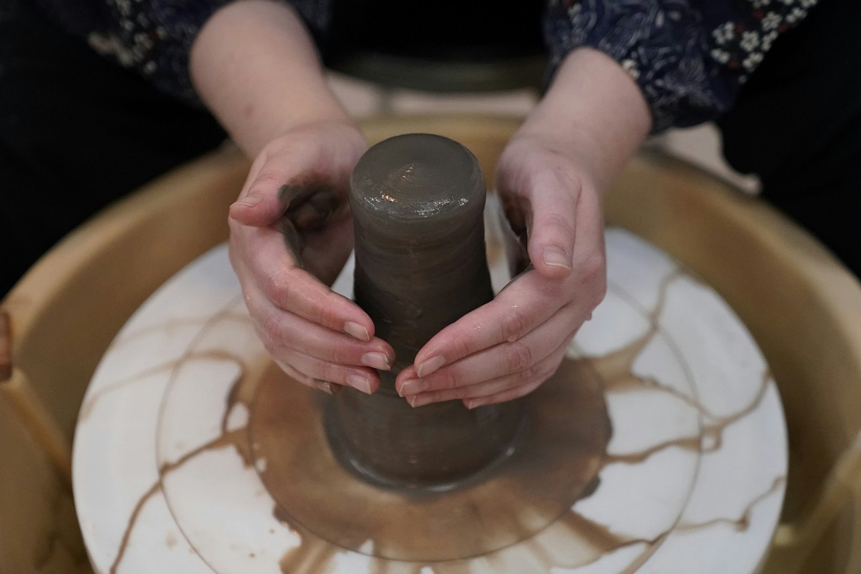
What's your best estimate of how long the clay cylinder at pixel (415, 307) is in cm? 15.5 cm
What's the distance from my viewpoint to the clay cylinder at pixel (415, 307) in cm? 50.8 cm
